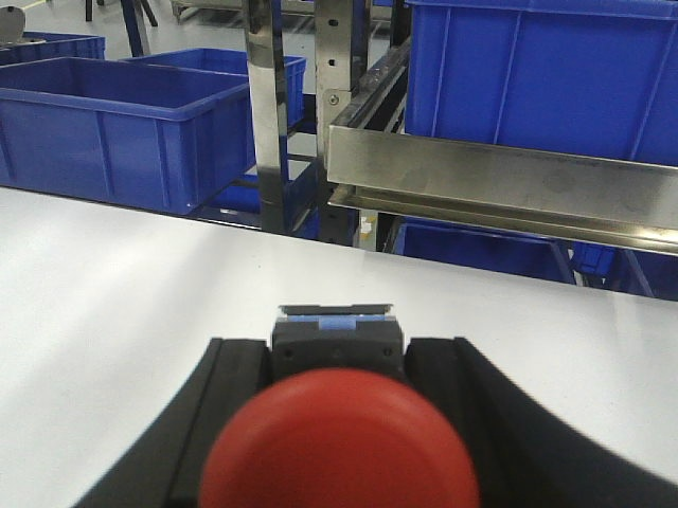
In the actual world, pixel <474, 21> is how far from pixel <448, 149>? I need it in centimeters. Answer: About 12.9 cm
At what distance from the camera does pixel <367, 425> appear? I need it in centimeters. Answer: About 7.7 cm
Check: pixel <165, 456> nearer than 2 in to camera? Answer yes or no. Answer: No
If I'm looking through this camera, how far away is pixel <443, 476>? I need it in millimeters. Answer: About 73 mm
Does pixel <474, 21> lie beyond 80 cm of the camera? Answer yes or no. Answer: No
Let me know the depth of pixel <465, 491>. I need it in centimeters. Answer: About 7.3 cm
